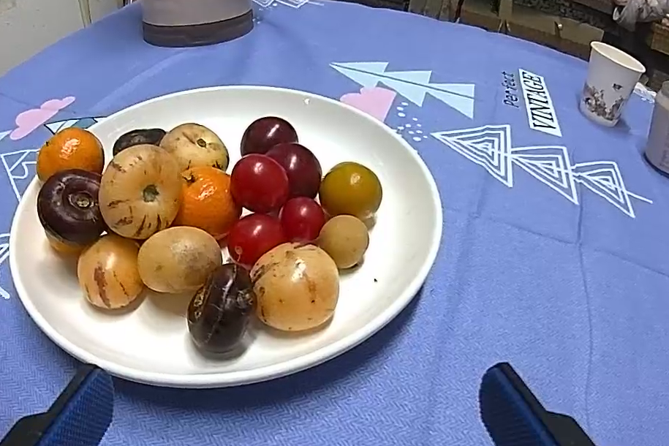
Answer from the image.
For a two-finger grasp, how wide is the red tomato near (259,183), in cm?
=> About 3.1 centimeters, judging by the image.
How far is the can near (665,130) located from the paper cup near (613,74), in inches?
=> It's about 3.5 inches.
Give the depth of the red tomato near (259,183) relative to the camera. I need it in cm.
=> The camera is 23.7 centimeters from the red tomato near (259,183).
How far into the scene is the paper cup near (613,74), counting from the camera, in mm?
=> 377 millimeters.
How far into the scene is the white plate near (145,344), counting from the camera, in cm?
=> The depth is 21.0 centimeters.
